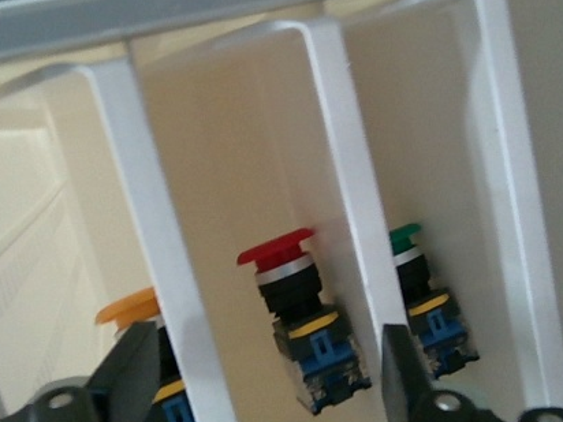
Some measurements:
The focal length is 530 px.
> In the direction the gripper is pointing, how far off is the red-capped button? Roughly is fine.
approx. 0.08 m
